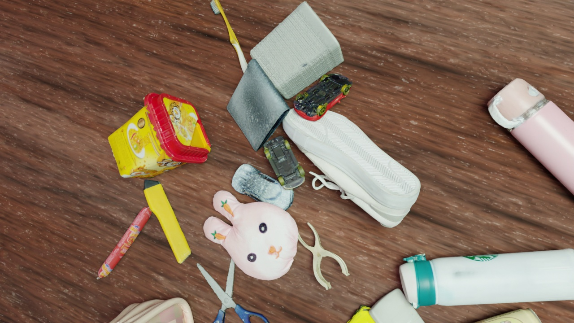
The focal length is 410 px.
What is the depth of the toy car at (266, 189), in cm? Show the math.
Opposite edges: (234, 173), (291, 205)
Actual size across the view ≈ 10.4 cm
Size in pixels = √((291 − 234)² + (205 − 173)²) = 65 px
Distance = focal length × actual size / size in pixels = 410 × 10.4 / 65 = 65.6 cm
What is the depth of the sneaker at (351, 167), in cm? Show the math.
Opposite edges: (285, 116), (405, 217)
Actual size across the view ≈ 23.5 cm
Size in pixels = √((405 − 285)² + (217 − 116)²) = 157 px
Distance = focal length × actual size / size in pixels = 410 × 23.5 / 157 = 61.4 cm
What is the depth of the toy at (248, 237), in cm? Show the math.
Opposite edges: (204, 221), (296, 254)
Actual size across the view ≈ 15.0 cm
Size in pixels = √((296 − 204)² + (254 − 221)²) = 98 px
Distance = focal length × actual size / size in pixels = 410 × 15.0 / 98 = 62.8 cm
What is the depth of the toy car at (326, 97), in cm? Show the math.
Opposite edges: (300, 116), (345, 76)
Actual size across the view ≈ 9.4 cm
Size in pixels = √((345 − 300)² + (116 − 76)²) = 60 px
Distance = focal length × actual size / size in pixels = 410 × 9.4 / 60 = 64.2 cm
